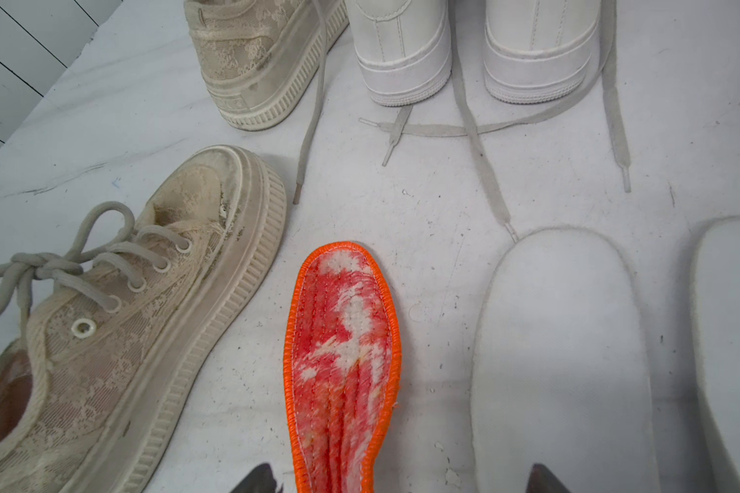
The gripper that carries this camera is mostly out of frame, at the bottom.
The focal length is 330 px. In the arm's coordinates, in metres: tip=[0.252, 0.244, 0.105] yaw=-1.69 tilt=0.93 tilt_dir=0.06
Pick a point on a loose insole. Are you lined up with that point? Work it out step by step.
Loose insole: pixel (345, 357)
Going straight down, the gripper lands at: (443, 473)
Offset right in the picture ≈ -0.053 m
Offset up in the picture ≈ 0.057 m
Picture right, in the arm's axes = (cos(yaw), sin(yaw)) = (cos(-1.69), sin(-1.69)) = (-0.119, -0.993)
Picture up, in the arm's axes = (-sin(yaw), cos(yaw)) = (0.993, -0.119)
Move = offset right × picture right + offset up × picture up = -0.053 × (-0.119, -0.993) + 0.057 × (0.993, -0.119) = (0.063, 0.046) m
New position = tip + move = (0.252, 0.244) + (0.063, 0.046) = (0.315, 0.290) m
Length of the move = √(0.063² + 0.046²) = 0.078 m
Lined up (within 0.02 m)? 0.078 ≥ 0.02, so no
